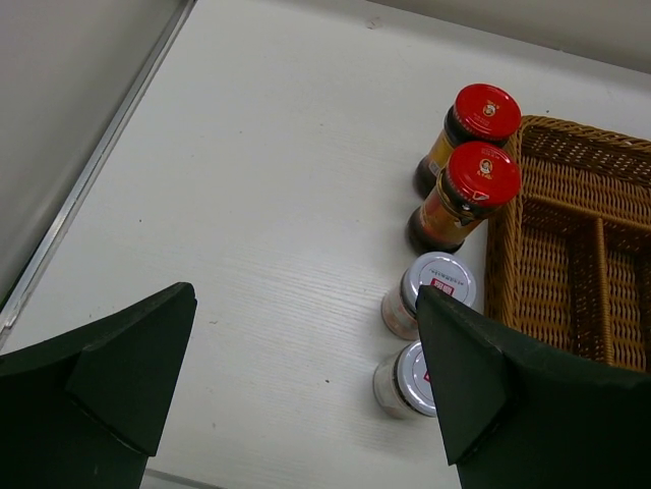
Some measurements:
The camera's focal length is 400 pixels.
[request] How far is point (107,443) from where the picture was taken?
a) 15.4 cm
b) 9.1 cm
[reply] b
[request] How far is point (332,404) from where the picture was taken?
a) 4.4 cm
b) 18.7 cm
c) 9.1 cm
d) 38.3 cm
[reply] d
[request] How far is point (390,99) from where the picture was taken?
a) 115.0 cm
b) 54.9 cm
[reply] b
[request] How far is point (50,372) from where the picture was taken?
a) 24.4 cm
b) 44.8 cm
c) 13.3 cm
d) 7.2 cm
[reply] d
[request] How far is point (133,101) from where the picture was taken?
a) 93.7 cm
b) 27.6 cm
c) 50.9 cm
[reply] c
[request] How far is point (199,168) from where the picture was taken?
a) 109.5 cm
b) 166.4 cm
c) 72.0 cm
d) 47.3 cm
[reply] d
